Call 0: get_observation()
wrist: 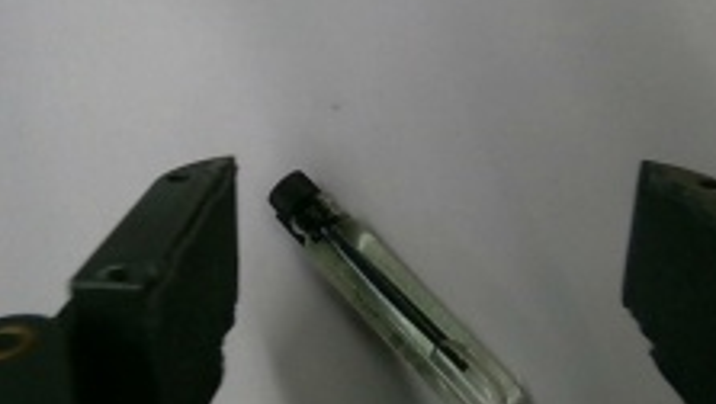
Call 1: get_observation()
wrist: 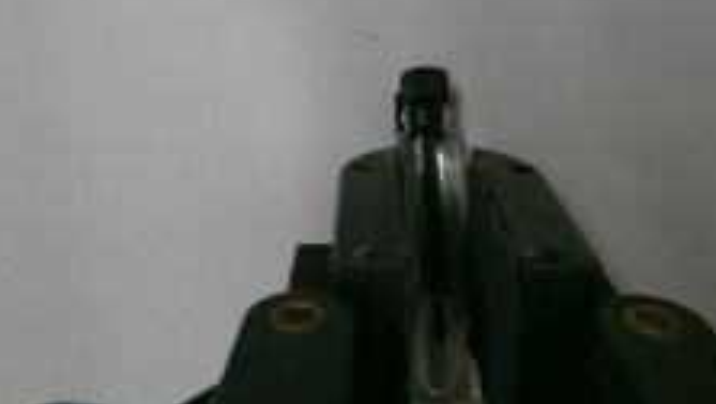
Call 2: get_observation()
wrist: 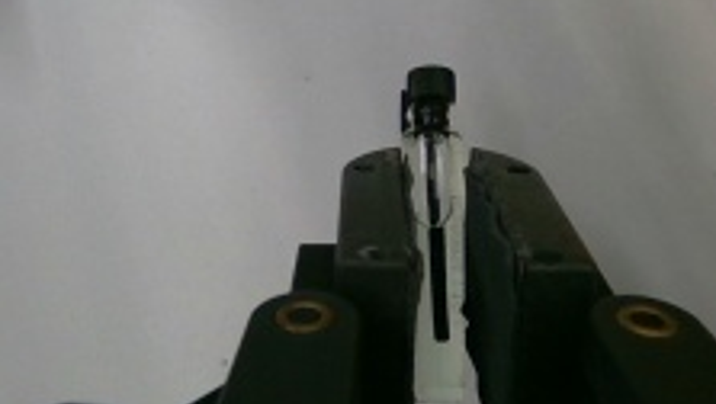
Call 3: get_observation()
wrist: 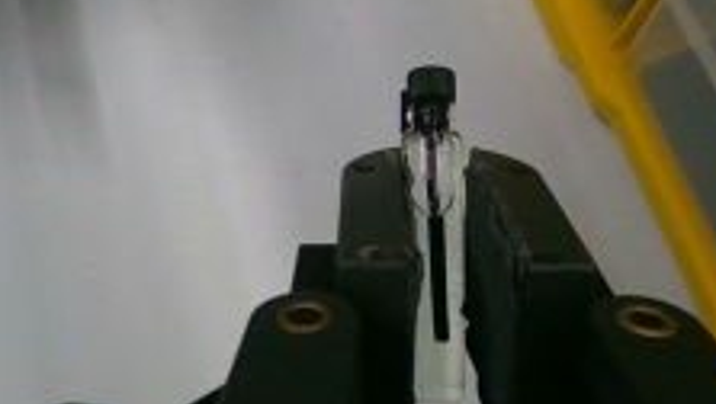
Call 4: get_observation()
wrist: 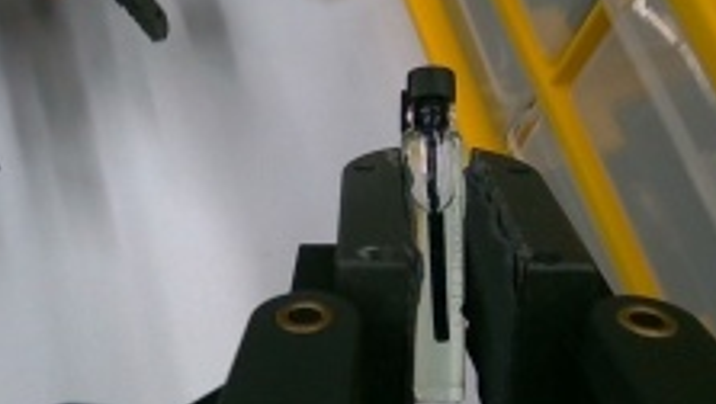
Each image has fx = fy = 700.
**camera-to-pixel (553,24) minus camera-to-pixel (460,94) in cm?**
-11.2 cm

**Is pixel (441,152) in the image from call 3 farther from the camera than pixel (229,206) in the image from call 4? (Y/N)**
N

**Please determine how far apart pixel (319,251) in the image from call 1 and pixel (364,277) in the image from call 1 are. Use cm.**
1.7 cm

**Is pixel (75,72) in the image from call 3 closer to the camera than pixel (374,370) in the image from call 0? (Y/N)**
N

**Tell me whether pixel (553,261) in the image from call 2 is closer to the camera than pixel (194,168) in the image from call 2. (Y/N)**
Y

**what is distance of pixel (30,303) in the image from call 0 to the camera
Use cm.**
12.6 cm

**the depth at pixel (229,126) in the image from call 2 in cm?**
18.0 cm

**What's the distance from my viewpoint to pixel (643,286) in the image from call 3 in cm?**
25.4 cm

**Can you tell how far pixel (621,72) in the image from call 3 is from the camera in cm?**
24.8 cm

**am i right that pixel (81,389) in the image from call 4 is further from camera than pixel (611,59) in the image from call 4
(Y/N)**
Y

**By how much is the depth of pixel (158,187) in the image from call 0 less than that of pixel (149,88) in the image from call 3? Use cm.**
19.4 cm

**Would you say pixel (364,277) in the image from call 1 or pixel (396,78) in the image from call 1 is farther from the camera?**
pixel (396,78) in the image from call 1

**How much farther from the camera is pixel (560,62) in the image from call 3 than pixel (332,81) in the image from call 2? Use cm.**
9.4 cm

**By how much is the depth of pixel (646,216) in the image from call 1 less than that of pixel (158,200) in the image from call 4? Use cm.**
24.8 cm

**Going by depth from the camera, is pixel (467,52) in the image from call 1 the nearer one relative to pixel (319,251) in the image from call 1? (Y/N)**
N

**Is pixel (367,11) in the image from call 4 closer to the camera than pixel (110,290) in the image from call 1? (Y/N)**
N

